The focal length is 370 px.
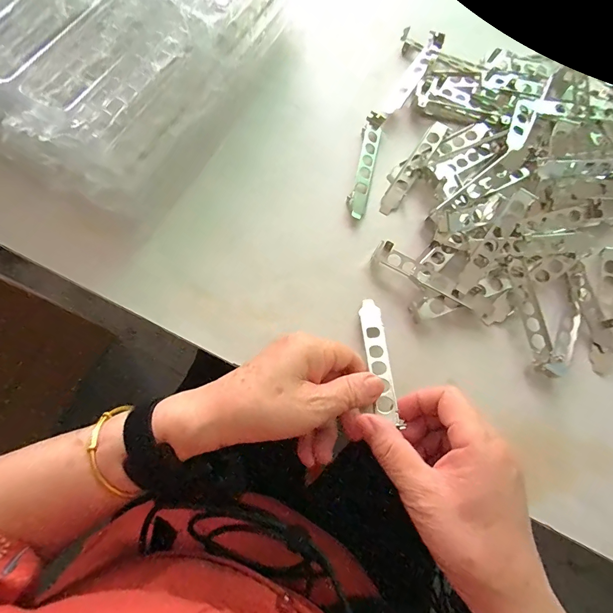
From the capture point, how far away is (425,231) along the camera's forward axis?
14.58 inches

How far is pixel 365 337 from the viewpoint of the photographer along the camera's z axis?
1.073 ft

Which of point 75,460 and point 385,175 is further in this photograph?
point 385,175

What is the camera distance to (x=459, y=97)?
40.7cm

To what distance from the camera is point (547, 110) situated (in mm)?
392

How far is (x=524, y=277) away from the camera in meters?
0.344

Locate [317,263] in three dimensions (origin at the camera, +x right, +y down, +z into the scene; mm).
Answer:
(11, -43, 362)

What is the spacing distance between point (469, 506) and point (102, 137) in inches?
13.94

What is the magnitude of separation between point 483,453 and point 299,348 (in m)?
0.135

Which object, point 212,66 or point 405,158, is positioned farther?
point 405,158

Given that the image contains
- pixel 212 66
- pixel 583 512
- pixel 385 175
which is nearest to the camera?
pixel 583 512

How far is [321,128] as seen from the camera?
424 mm

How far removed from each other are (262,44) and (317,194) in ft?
0.620

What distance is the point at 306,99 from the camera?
439 mm

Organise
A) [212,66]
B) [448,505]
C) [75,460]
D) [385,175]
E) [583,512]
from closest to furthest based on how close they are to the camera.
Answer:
[448,505] < [75,460] < [583,512] < [212,66] < [385,175]

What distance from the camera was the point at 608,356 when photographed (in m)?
0.330

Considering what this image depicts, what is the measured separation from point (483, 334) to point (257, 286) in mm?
215

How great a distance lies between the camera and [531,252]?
0.345m

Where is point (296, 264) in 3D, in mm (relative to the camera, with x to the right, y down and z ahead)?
(-10, -41, 360)

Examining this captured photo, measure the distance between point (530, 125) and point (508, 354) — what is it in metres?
0.242

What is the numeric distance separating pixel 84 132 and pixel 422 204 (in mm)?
302

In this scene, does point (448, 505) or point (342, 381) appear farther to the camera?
point (342, 381)

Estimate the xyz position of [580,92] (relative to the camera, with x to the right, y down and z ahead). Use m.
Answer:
(0.292, -0.229, 0.394)
